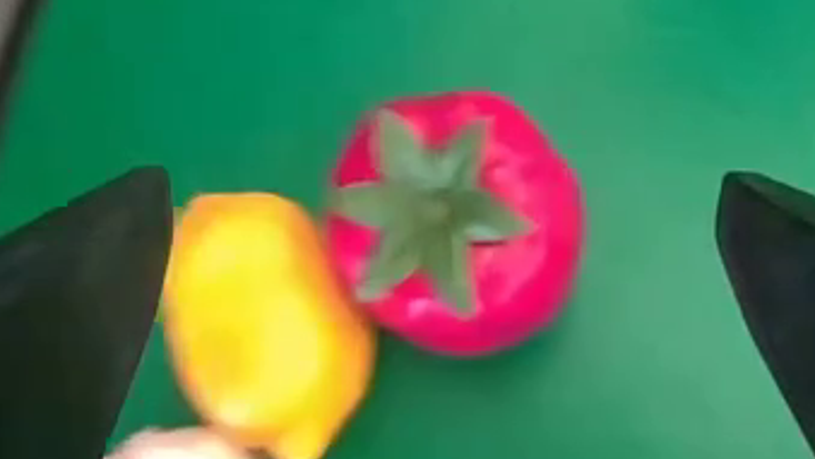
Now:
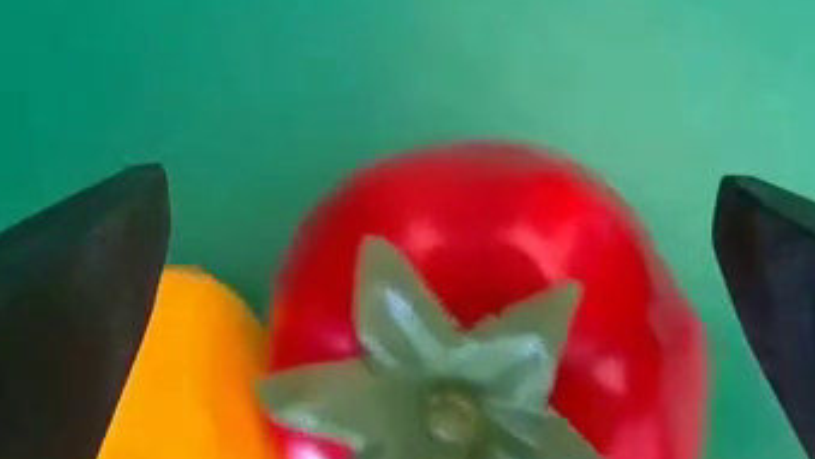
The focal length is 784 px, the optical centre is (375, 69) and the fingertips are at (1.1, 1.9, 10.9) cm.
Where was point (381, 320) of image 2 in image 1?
[384, 152]
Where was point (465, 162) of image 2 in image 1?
[437, 96]
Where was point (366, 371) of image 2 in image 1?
[376, 186]
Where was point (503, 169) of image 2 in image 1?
[458, 96]
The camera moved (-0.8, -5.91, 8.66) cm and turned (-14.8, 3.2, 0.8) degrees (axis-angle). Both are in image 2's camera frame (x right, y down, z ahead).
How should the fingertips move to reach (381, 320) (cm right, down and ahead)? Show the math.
Match in image 1: (384, 152)
Lens distortion: small
With the camera's turn undone = (384, 152) rotated by (14.8, -3.2, -0.8) degrees = (340, -52)
Shift in y = -52 - 320 = -372 px
Pixels from centre = -52 - 69 = -121 px
Depth = (focal length × move down - pixels from centre × move ahead) / shift = (784 × (-5.91) - (-121) × 8.66) / (-372) = (-4633.44 - (-1047.86)) / (-372) = -3585.58 / (-372) = 9.6 cm
Right of the camera = (x - centre x) × depth / focal length = (381 - 375) × 9.6 / 784 = 0.1 cm
Down from the camera = (y - centre y) × depth / focal length = (320 - 69) × 9.6 / 784 = 3.1 cm
From the fingertips = (right, down, depth) - fingertips = (0.1, 3.1, 9.6) - (1.1, 1.9, 10.9) = (-1.0, 1.2, -1.3) cm
Between the fingers? yes
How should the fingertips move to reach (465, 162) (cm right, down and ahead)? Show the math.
Match in image 1: (437, 96)
Lens distortion: small
With the camera's turn undone = (437, 96) rotated by (14.8, -3.2, -0.8) degrees = (393, -110)
Shift in y = -110 - 162 = -272 px
Pixels from centre = -110 - 69 = -179 px
Depth = (focal length × move down - pixels from centre × move ahead) / shift = (784 × (-5.91) - (-179) × 8.66) / (-272) = (-4633.44 - (-1550.14)) / (-272) = -3083.3 / (-272) = 11.3 cm
Right of the camera = (x - centre x) × depth / focal length = (465 - 375) × 11.3 / 784 = 1.3 cm
Down from the camera = (y - centre y) × depth / focal length = (162 - 69) × 11.3 / 784 = 1.3 cm
From the fingertips = (right, down, depth) - fingertips = (1.3, 1.3, 11.3) - (1.1, 1.9, 10.9) = (0.2, -0.6, 0.4) cm
Between the fingers? maybe
